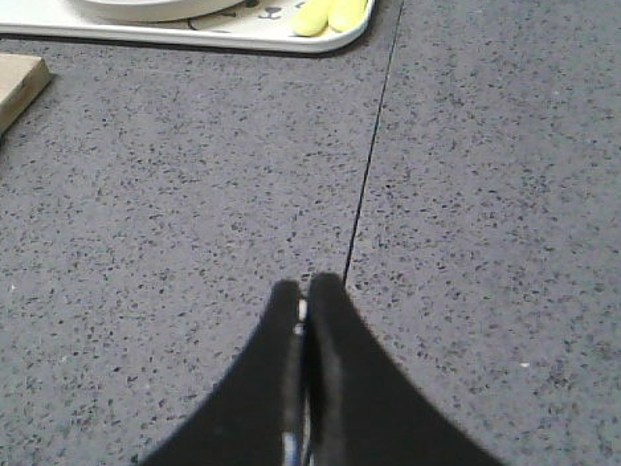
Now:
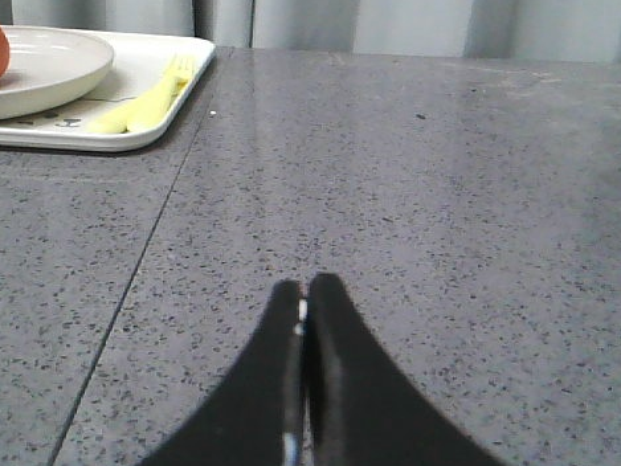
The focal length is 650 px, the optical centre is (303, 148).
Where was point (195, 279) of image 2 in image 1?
[417, 228]
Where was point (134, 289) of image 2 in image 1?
[360, 236]
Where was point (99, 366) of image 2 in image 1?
hidden
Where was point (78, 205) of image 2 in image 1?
[294, 126]
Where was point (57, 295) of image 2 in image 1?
[291, 241]
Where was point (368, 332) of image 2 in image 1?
on the gripper
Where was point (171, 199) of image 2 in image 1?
[382, 117]
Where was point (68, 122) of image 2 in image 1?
[269, 12]
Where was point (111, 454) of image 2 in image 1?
hidden
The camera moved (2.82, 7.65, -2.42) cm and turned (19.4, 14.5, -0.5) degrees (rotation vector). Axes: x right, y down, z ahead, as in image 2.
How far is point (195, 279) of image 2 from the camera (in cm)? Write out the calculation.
In image 1: (417, 228)
Lens distortion: small
Without the rotation = (417, 228) rotated by (-19.4, -14.5, 0.5) degrees = (251, 470)
Disparity in y = 470 - 279 = 191 px
Pixels from centre = 470 - 148 = 322 px
Depth = (focal length * move down - pixels from centre * move ahead) / disparity = (650 * 7.65 - 322 * (-2.42)) / 191 = (4972.5 - (-779.24)) / 191 = 5751.74 / 191 = 30.1 cm
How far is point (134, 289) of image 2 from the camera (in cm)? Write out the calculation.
In image 1: (360, 236)
Lens distortion: small
Without the rotation = (360, 236) rotated by (-19.4, -14.5, 0.5) degrees = (188, 484)
Disparity in y = 484 - 289 = 195 px
Pixels from centre = 484 - 148 = 336 px
Depth = (focal length * move down - pixels from centre * move ahead) / disparity = (650 * 7.65 - 336 * (-2.42)) / 195 = (4972.5 - (-813.12)) / 195 = 5785.62 / 195 = 29.7 cm
